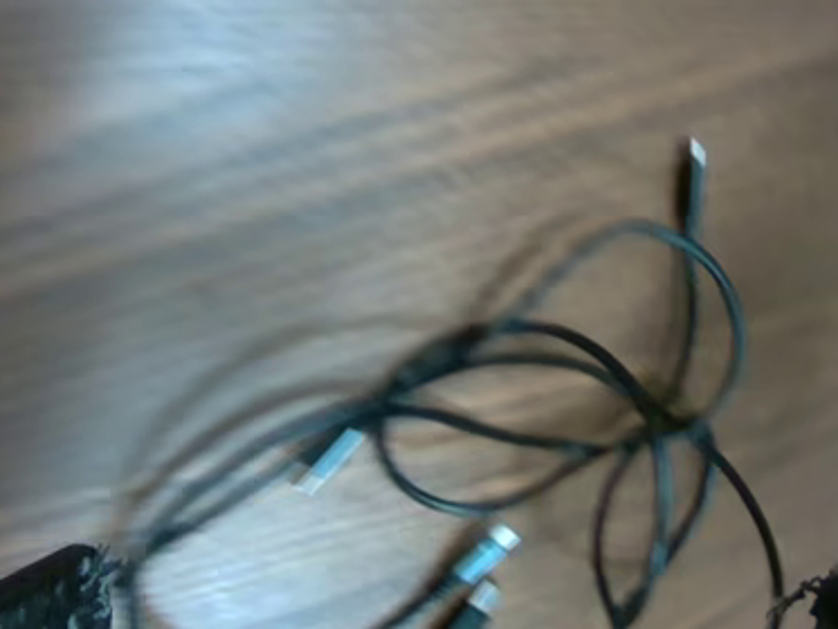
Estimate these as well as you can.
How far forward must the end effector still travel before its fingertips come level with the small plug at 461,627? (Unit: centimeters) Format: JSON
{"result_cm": 15.6}
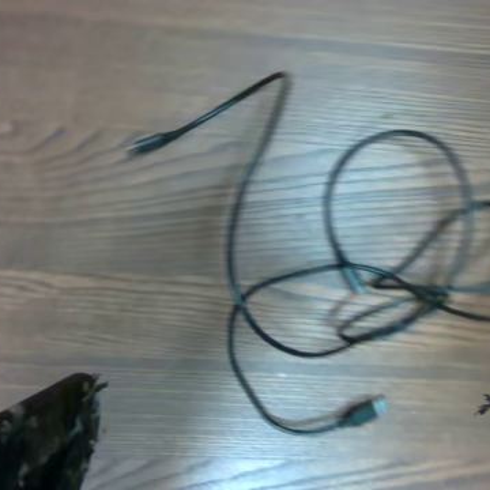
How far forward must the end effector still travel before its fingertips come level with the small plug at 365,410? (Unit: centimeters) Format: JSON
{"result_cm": 22.4}
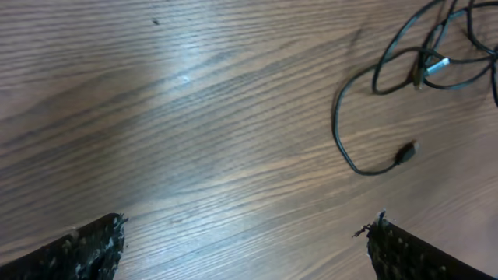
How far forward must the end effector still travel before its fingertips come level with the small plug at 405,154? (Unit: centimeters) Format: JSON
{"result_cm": 23.1}
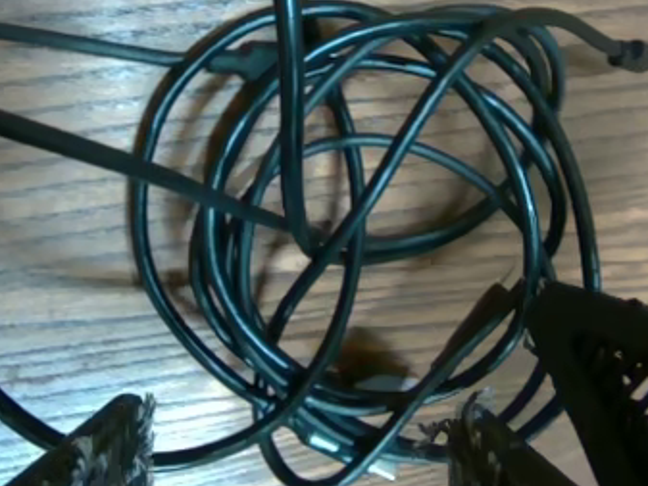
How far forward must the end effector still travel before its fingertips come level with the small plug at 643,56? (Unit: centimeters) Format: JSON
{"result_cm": 17.2}
